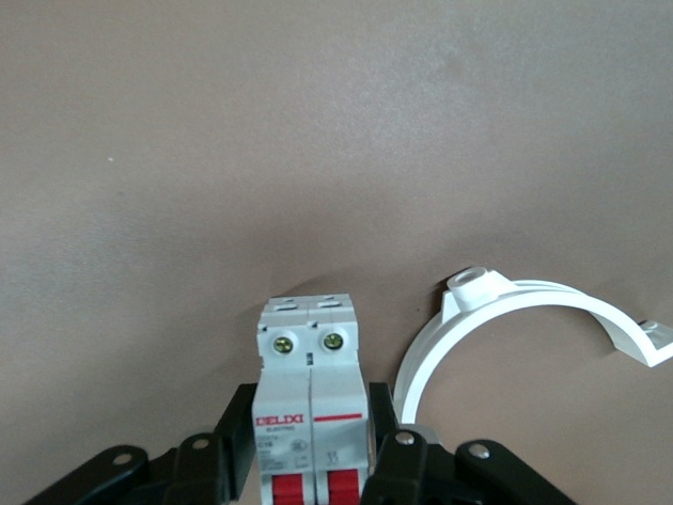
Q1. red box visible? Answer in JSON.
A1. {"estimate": false}

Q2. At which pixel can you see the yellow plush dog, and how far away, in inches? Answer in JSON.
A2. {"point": null, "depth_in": null}

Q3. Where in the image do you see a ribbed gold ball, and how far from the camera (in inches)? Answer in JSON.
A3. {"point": null, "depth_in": null}

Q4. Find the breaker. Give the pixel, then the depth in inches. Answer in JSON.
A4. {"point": [313, 413], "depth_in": 5}

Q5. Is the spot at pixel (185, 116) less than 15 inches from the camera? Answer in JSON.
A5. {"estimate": true}

